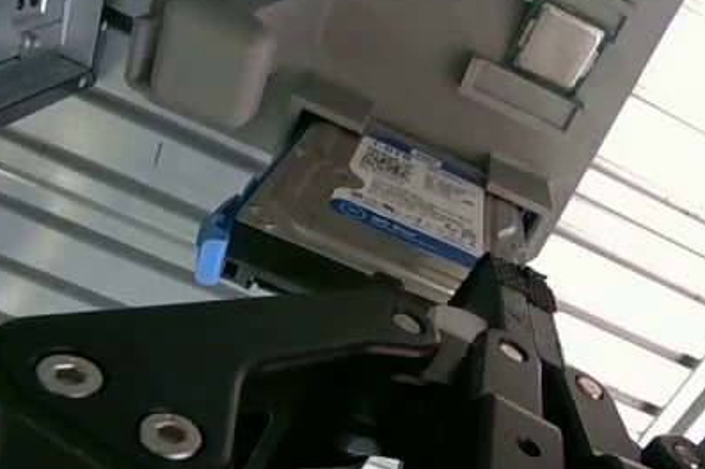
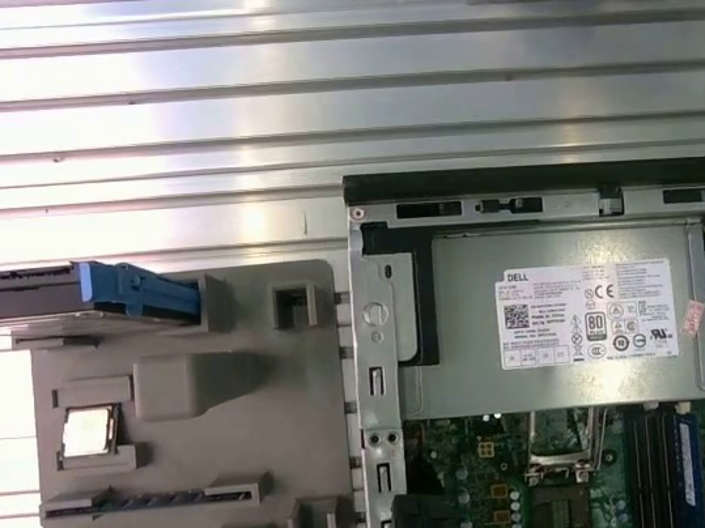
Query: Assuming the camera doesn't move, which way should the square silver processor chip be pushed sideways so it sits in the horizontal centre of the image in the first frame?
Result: Left
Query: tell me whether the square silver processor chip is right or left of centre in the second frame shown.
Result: Left
